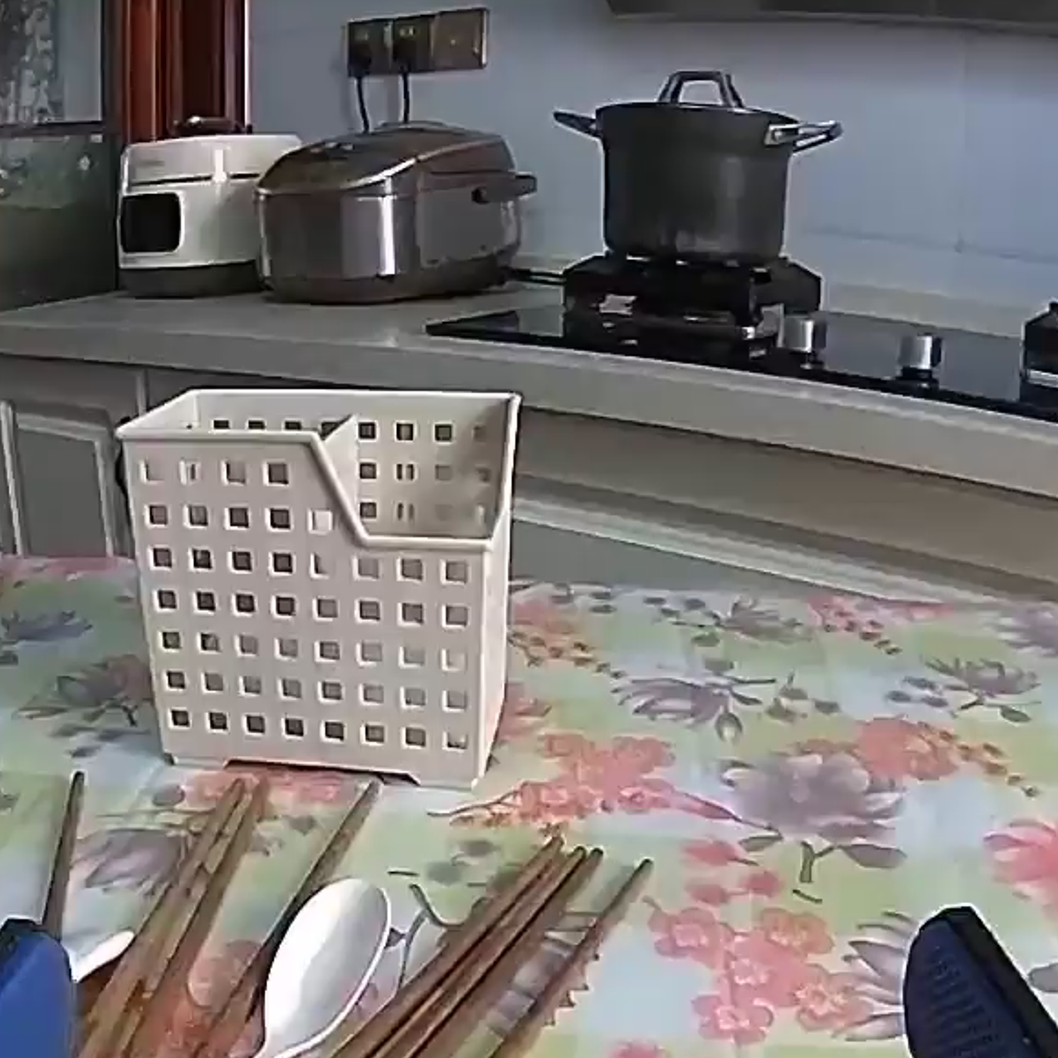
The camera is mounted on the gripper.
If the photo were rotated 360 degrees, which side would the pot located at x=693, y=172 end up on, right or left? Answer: right
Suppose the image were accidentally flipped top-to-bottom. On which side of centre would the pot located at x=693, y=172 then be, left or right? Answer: right
